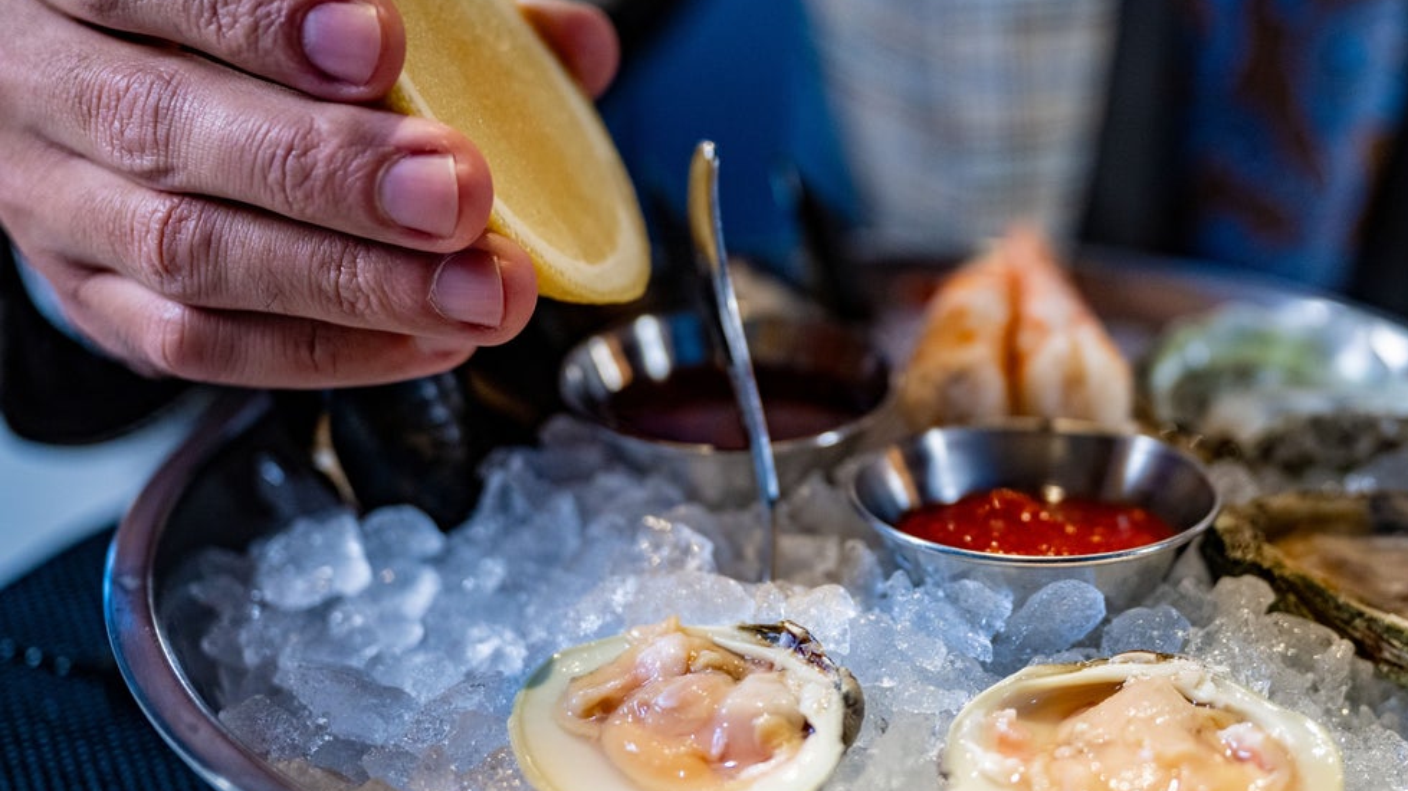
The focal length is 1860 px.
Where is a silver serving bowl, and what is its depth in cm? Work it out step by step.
Pixel: (1044, 476)
Endpoints: (852, 491), (1214, 508)
Apparent size = √((1214 − 852)² + (508 − 491)²) = 362 px
Actual size ≈ 6.4 cm
Depth = focal length × actual size ÷ apparent size = 1860 × 6.4 ÷ 362 = 32.9 cm
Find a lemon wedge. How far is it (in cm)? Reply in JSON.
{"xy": [502, 104], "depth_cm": 30.6}
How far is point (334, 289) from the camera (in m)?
0.27
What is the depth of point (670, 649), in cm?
27.6
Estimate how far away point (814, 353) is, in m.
0.38
